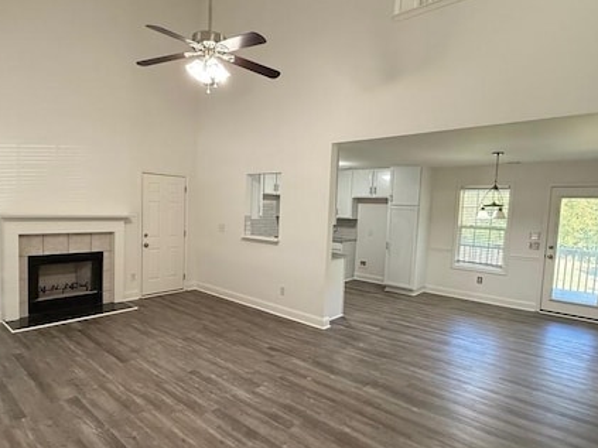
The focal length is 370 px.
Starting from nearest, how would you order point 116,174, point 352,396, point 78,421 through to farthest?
1. point 78,421
2. point 352,396
3. point 116,174

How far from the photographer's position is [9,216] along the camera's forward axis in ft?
14.3

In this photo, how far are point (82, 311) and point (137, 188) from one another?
2064 millimetres

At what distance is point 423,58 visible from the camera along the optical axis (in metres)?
3.98

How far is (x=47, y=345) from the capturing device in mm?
3772

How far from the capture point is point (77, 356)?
3540mm

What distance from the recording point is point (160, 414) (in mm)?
2657

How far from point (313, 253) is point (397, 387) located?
82.9 inches

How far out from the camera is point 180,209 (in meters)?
6.50

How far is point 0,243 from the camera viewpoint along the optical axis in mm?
4427

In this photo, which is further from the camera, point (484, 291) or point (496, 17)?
point (484, 291)

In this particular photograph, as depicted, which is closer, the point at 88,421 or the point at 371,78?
the point at 88,421

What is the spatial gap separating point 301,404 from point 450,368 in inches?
69.6

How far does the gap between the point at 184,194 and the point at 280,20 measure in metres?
3.22

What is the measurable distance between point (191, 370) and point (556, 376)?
358 cm

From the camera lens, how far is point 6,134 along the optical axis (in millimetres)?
4458

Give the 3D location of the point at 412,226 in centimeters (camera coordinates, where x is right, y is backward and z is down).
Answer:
(211, -721, 7)

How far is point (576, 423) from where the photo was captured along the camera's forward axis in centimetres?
295

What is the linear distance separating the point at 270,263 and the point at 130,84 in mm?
3559

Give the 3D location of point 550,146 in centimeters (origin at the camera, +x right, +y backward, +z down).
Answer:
(295, -463, -91)

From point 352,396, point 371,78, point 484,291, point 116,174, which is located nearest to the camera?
point 352,396

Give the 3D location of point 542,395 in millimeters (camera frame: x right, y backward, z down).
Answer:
(2127, -3381, 1523)

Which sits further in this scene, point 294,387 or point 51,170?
point 51,170
